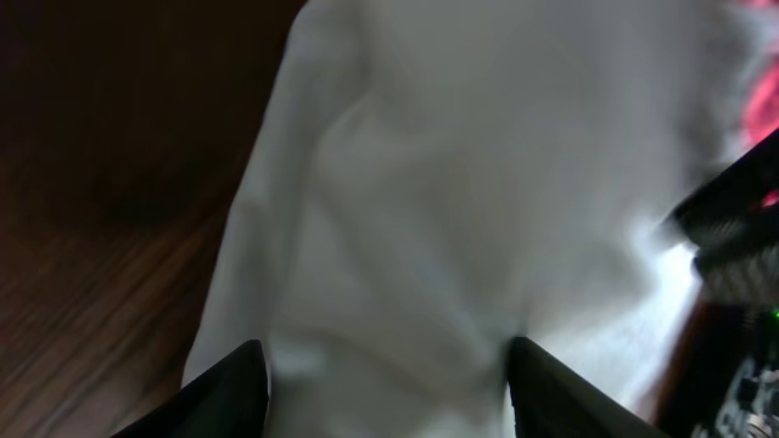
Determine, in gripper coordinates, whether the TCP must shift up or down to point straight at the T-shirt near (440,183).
up

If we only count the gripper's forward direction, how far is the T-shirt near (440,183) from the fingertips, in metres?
0.058

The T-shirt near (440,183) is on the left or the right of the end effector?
right

